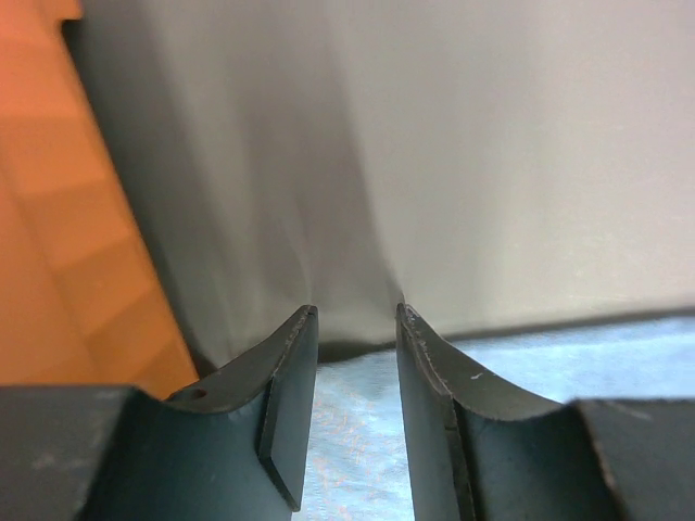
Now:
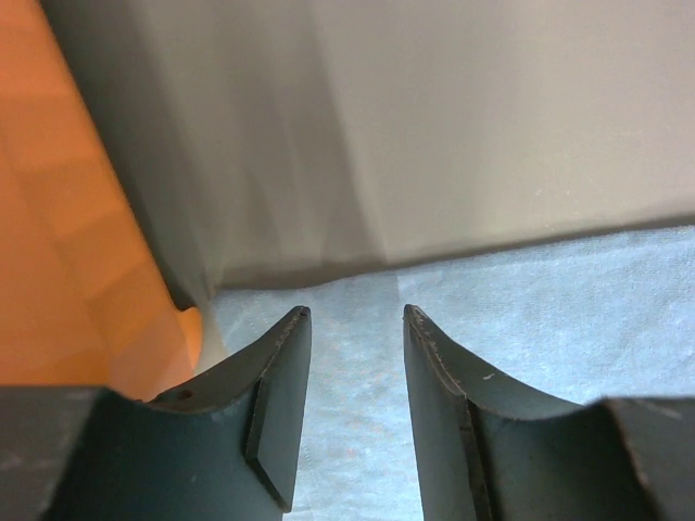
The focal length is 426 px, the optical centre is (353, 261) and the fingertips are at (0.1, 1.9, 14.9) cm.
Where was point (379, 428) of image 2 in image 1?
[405, 505]
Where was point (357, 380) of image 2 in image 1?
[383, 455]
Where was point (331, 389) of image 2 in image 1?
[356, 462]
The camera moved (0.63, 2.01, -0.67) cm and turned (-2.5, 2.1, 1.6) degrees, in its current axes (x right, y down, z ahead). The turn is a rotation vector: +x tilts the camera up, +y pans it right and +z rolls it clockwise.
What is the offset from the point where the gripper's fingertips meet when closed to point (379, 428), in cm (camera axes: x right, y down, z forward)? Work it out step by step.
In image 1: (405, 505)
Lens distortion: small
Without the rotation = (405, 505) rotated by (2.5, -2.1, -1.6) degrees = (395, 479)
Disparity in y = 479 - 428 = 51 px
Pixels from centre = 479 - 261 = 218 px
Depth = (focal length * move down - pixels from centre * move ahead) / disparity = (426 * 2.01 - 218 * (-0.67)) / 51 = (856.26 - (-146.06)) / 51 = 1002.32 / 51 = 19.7 cm
Right of the camera = (x - centre x) * depth / focal length = (379 - 353) * 19.7 / 426 = 1.2 cm
Down from the camera = (y - centre y) * depth / focal length = (428 - 261) * 19.7 / 426 = 7.7 cm
From the fingertips = (right, down, depth) - fingertips = (1.2, 7.7, 19.7) - (0.1, 1.9, 14.9) = (1.1, 5.8, 4.8) cm
Is that point where the fingertips would close? no
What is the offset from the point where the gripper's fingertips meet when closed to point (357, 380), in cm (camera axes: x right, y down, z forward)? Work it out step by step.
In image 1: (383, 455)
Lens distortion: small
Without the rotation = (383, 455) rotated by (2.5, -2.1, -1.6) degrees = (372, 432)
Disparity in y = 432 - 380 = 52 px
Pixels from centre = 432 - 261 = 171 px
Depth = (focal length * move down - pixels from centre * move ahead) / disparity = (426 * 2.01 - 171 * (-0.67)) / 52 = (856.26 - (-114.57)) / 52 = 970.83 / 52 = 18.7 cm
Right of the camera = (x - centre x) * depth / focal length = (357 - 353) * 18.7 / 426 = 0.2 cm
Down from the camera = (y - centre y) * depth / focal length = (380 - 261) * 18.7 / 426 = 5.2 cm
From the fingertips = (right, down, depth) - fingertips = (0.2, 5.2, 18.7) - (0.1, 1.9, 14.9) = (0.1, 3.3, 3.8) cm
Is that point where the fingertips would close? no
